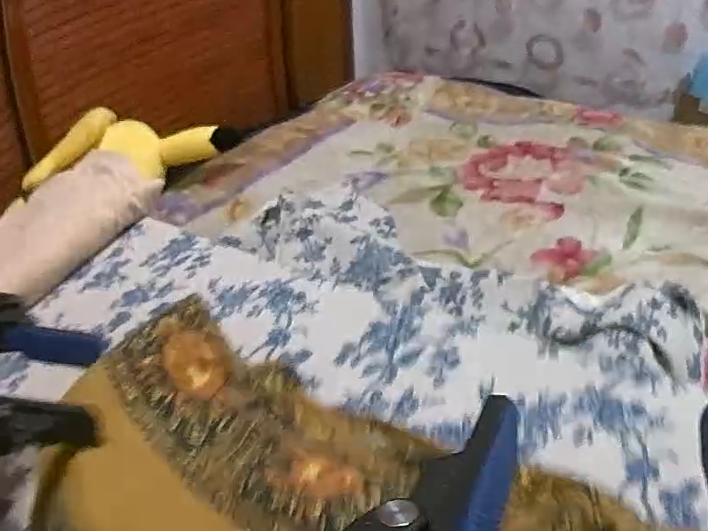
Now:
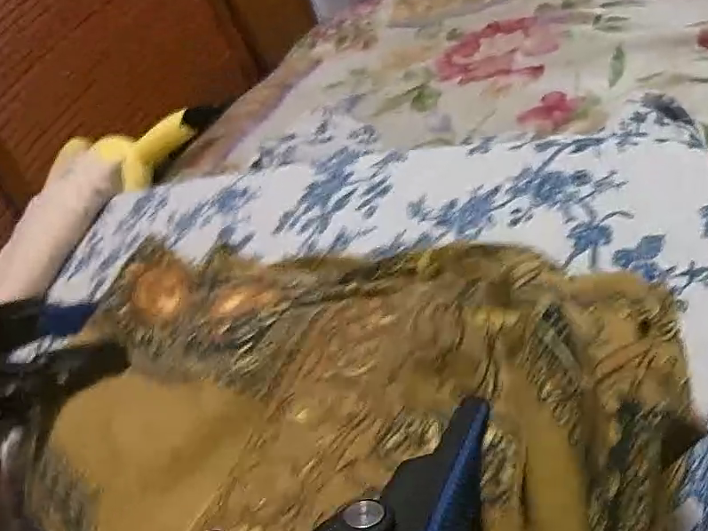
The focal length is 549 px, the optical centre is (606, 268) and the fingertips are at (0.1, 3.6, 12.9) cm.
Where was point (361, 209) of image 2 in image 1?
[431, 375]
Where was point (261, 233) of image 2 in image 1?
[320, 357]
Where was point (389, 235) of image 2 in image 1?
[456, 415]
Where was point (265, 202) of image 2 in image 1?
[323, 320]
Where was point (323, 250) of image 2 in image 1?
[389, 407]
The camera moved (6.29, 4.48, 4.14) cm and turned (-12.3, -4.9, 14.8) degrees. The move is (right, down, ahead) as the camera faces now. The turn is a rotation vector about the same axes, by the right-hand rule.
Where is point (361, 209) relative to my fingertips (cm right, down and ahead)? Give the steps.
Match in image 1: (431, 375)
Lens distortion: too large to triangulate
Estimated depth ≈ 25.8 cm
Right of the camera ≈ -12.4 cm
Down from the camera ≈ -3.0 cm
From the fingertips = (right, down, depth) − fingertips = (-12.4, -3.0, 25.8) − (0.1, 3.6, 12.9) = (-12.5, -6.6, 12.9) cm
Would the fingertips close on that exact spot? no
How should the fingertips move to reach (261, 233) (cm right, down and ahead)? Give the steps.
Match in image 1: (320, 357)
Lens distortion: too large to triangulate
Estimated depth ≈ 26.1 cm
Right of the camera ≈ -19.2 cm
Down from the camera ≈ -1.9 cm
From the fingertips = (right, down, depth) − fingertips = (-19.2, -1.9, 26.1) − (0.1, 3.6, 12.9) = (-19.3, -5.5, 13.2) cm
Would the fingertips close on that exact spot? no
